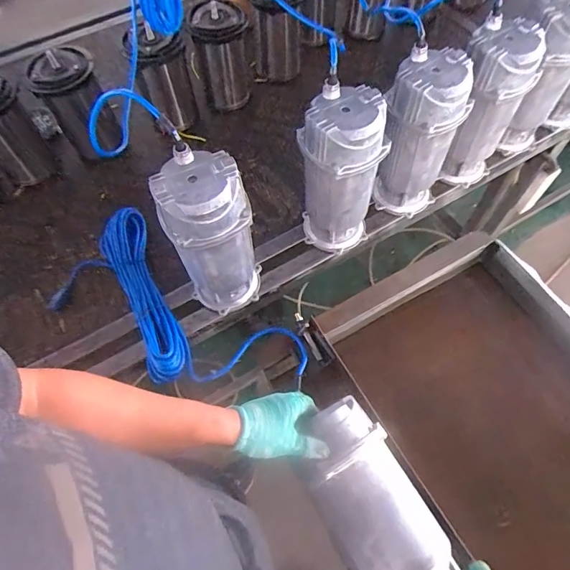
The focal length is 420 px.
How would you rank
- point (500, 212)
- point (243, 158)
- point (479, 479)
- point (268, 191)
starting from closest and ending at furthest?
point (479, 479), point (268, 191), point (243, 158), point (500, 212)

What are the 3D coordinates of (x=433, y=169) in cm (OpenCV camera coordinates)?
(28.1, -21.8, 78.8)

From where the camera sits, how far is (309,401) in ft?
2.02

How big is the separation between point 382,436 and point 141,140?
0.91 m

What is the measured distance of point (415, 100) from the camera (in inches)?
26.23

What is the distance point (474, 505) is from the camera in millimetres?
802

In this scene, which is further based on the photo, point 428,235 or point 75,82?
point 428,235

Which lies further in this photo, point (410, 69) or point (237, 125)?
point (237, 125)

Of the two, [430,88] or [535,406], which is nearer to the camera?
[430,88]

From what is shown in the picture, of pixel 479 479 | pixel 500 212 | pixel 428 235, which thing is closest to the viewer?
pixel 479 479

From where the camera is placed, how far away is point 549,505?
0.79 metres

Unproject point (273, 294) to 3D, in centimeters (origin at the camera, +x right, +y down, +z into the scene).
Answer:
(-2.4, 2.0, 85.0)

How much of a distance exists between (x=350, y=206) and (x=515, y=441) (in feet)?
1.91

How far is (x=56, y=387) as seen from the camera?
45.1 centimetres

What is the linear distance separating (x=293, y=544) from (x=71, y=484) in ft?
4.00

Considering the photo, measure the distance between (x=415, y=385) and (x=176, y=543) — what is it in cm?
67.7

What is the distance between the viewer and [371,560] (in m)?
0.54

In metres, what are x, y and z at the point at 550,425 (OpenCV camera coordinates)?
(0.527, 0.279, 0.829)

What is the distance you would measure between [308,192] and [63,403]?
489 mm

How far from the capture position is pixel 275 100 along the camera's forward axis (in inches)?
43.25

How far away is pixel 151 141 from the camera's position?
1071 mm

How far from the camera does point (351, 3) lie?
117.1 cm

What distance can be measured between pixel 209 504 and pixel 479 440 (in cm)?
64.7
